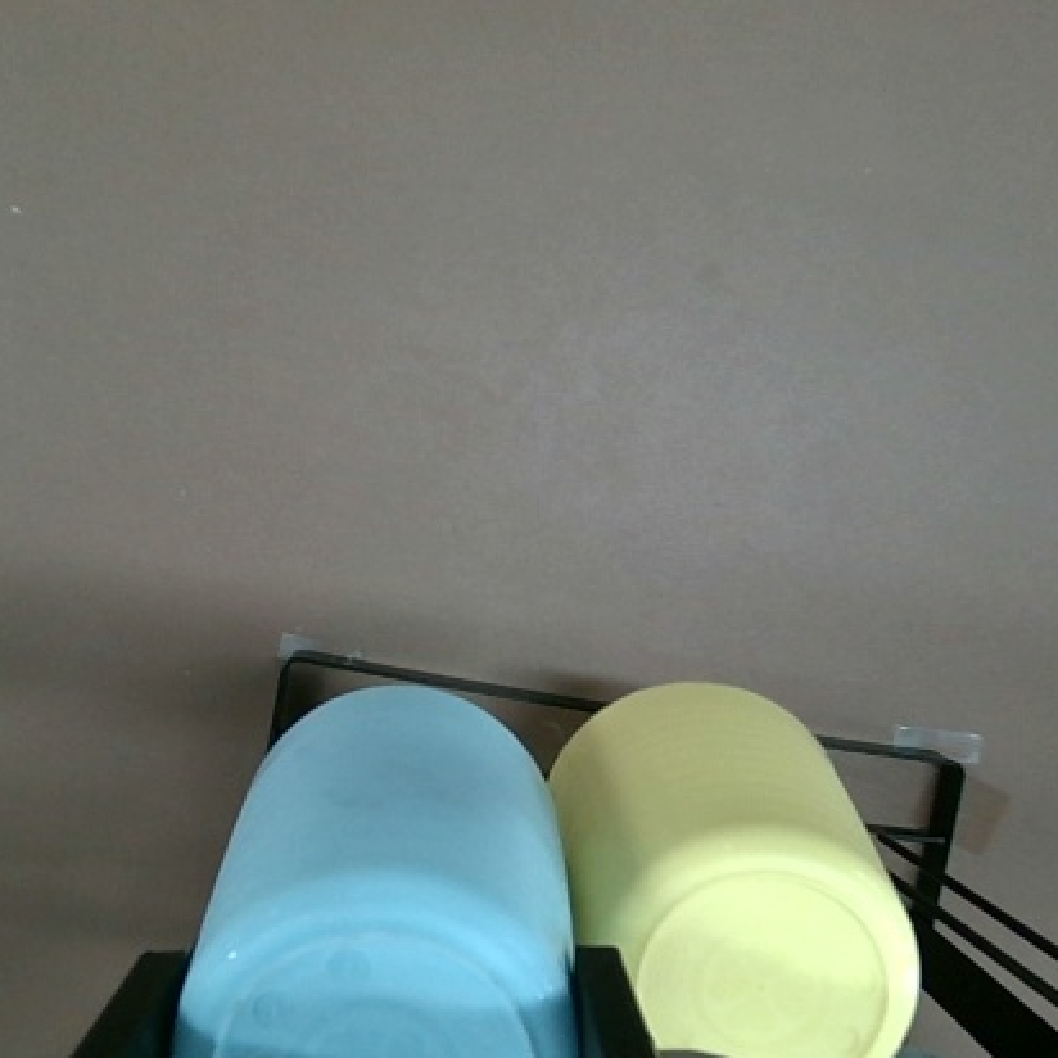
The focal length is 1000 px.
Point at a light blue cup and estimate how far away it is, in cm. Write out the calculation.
Position in the image: (376, 1056)
Opposite edges: (196, 953), (568, 953)
Size in the image = 568 - 196 = 372 px
Actual size ~ 5.3 cm
Depth = focal length * actual size / size in the image = 1000 * 5.3 / 372 = 14.2 cm
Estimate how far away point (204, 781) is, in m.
0.332
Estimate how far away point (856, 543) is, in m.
0.332
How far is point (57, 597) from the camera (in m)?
0.323
